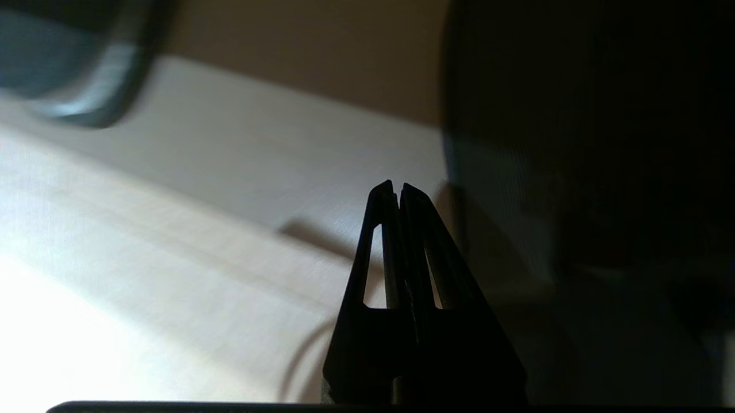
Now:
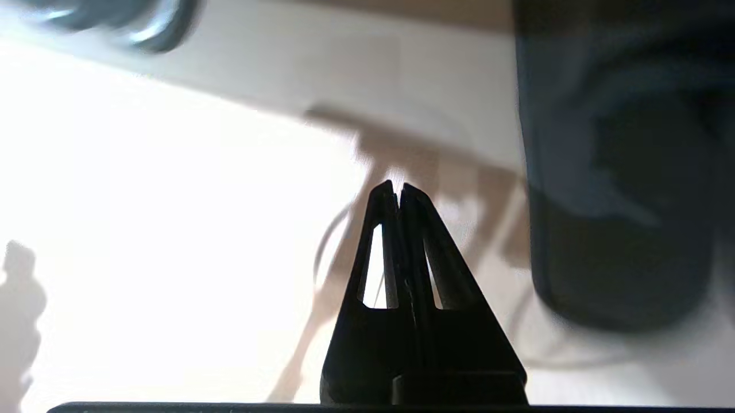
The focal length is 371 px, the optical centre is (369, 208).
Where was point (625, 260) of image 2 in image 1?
out of view
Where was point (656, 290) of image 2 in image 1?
out of view
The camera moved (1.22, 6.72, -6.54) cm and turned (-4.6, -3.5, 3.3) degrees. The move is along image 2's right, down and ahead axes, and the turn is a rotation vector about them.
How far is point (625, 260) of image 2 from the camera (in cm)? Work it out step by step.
Match in image 1: out of view, so can't triangulate
Depth by eye ~ 24.1 cm
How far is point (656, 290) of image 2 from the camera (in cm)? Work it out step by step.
Match in image 1: out of view, so can't triangulate
Depth by eye ~ 23.9 cm
